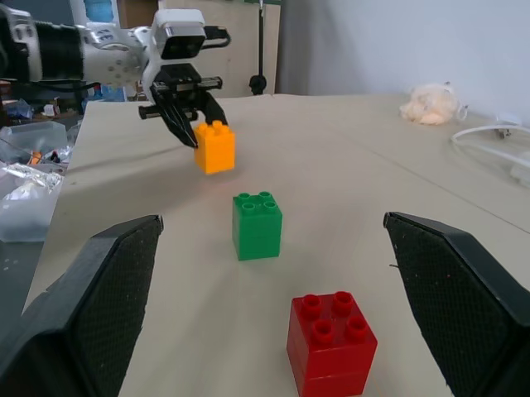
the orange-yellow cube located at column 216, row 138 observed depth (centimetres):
32.4
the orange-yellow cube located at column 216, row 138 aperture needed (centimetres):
3.7
